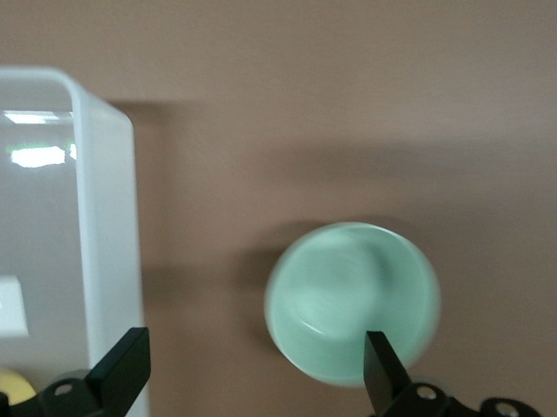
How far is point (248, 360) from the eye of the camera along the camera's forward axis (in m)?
0.306

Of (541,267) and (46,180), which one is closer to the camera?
(46,180)

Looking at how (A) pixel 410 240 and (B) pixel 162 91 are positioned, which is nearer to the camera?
(B) pixel 162 91

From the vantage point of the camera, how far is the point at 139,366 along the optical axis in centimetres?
14.1

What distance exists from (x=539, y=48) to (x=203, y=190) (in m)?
0.283

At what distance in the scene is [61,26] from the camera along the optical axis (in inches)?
10.28

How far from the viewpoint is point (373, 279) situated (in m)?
0.299

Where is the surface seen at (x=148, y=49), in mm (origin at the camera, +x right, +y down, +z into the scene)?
(-95, -116, 266)

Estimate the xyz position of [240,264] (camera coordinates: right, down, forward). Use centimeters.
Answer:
(-3.0, 4.5, 29.3)

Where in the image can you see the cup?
[0,386]

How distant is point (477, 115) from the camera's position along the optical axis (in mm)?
286

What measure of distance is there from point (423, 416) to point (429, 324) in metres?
0.238

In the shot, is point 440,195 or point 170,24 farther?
point 440,195

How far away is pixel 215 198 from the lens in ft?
0.934

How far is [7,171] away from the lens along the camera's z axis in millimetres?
272

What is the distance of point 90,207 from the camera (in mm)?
187

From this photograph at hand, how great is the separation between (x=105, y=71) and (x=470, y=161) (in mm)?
289

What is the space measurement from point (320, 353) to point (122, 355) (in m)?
0.194
